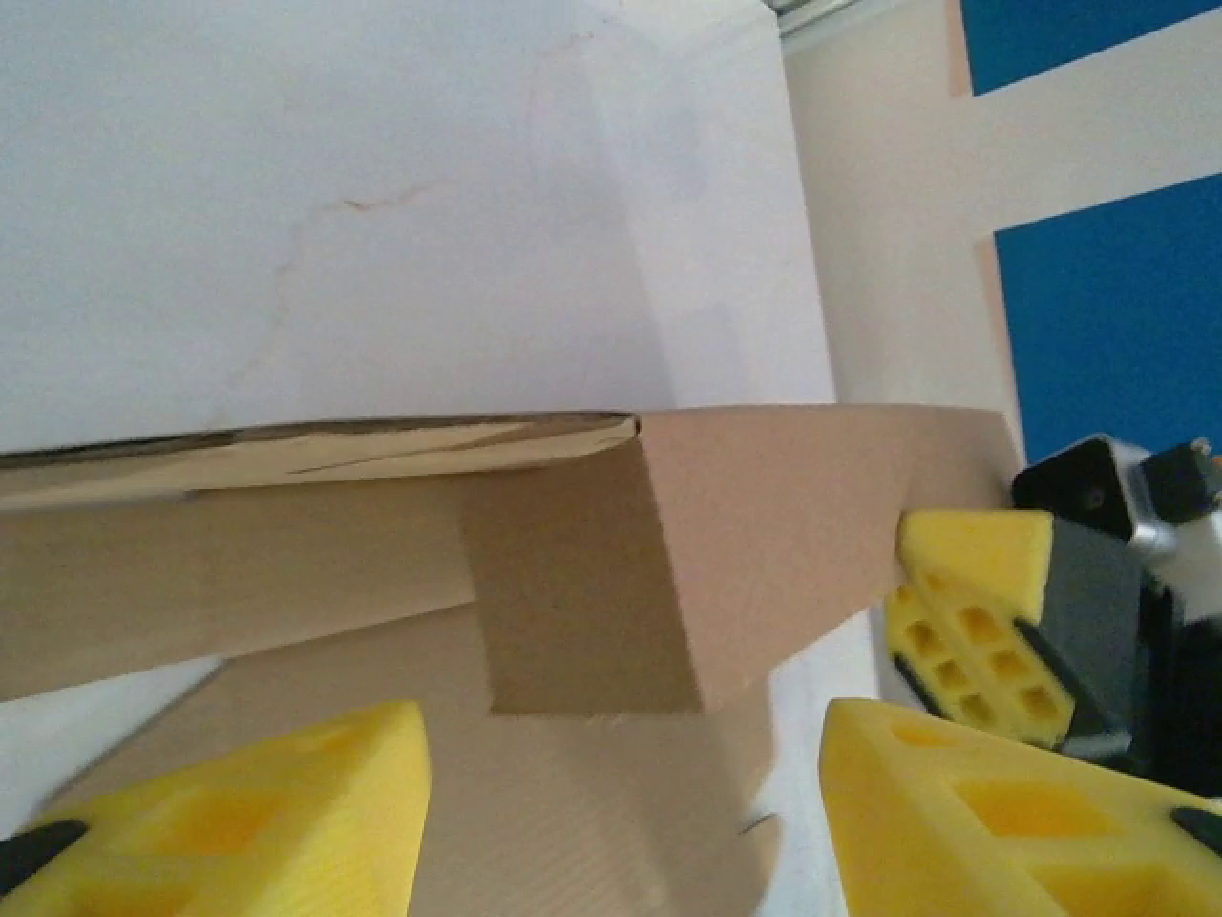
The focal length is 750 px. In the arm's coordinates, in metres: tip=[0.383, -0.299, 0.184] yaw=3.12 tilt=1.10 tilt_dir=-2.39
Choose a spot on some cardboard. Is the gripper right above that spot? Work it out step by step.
Cardboard: at (617, 816)
Spot straight below the gripper: (97, 685)
Gap right in the image ≈ 0.220 m
Gap up in the image ≈ -0.072 m
Image right, in the arm's axes = (cos(yaw), sin(yaw)) = (cos(3.12), sin(3.12)) = (-1.000, 0.022)
Image up, in the arm's axes = (-sin(yaw), cos(yaw)) = (-0.022, -1.000)
Move = gap right * image right + gap up * image up = 0.220 * (-1.000, 0.022) + (-0.072) * (-0.022, -1.000) = (-0.218, 0.077) m
Goal = tip + move = (0.383, -0.299) + (-0.218, 0.077) = (0.165, -0.222) m
Length of the move = sqrt((-0.218)^2 + 0.077^2) = 0.231 m
Lined up (within 0.02 m)? 0.231 >= 0.02, so no
